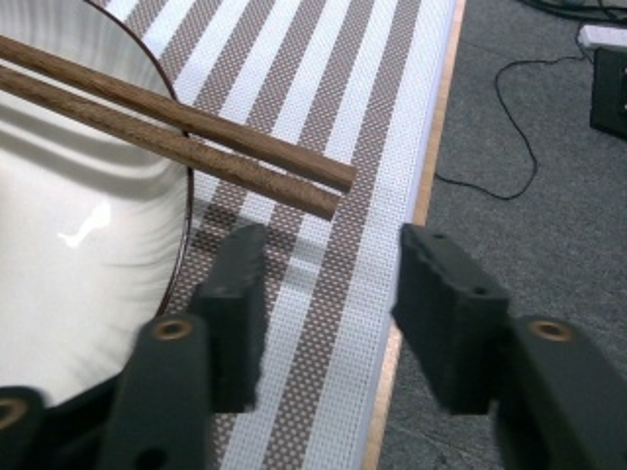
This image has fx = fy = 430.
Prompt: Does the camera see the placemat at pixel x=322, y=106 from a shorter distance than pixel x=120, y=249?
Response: No.

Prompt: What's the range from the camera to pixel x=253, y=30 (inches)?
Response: 7.6 inches.

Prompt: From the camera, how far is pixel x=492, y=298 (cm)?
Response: 7.1 centimetres.

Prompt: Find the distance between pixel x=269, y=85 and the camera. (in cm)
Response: 18.1 centimetres.

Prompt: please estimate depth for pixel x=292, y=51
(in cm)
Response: 19.1 centimetres.

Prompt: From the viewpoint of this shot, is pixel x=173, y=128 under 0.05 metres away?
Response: No.

